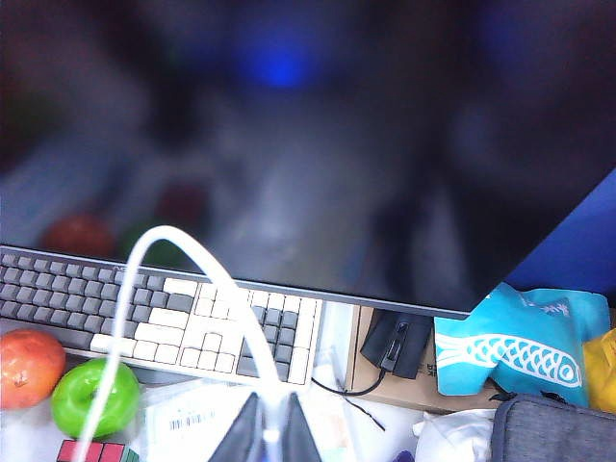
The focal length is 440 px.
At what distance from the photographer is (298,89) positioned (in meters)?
0.207

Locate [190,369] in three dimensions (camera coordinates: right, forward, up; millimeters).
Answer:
(-136, 484, -154)

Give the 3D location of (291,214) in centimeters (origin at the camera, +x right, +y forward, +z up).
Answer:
(-1.5, 29.3, 1.0)

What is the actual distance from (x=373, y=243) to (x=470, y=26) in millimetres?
166

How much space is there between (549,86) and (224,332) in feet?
1.356

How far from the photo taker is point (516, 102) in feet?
0.653

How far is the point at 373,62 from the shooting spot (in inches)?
7.46

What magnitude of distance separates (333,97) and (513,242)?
6.40 inches

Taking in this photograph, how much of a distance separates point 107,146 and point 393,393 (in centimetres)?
39.6

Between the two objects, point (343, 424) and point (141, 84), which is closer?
point (141, 84)

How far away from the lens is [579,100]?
0.194 meters

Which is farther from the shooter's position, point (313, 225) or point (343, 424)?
point (343, 424)

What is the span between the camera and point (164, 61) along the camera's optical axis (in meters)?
0.200

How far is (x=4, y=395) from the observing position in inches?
16.17

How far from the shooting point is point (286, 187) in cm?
26.8

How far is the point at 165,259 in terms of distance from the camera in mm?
366

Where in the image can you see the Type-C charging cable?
(178,237)

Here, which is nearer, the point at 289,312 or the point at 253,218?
the point at 253,218
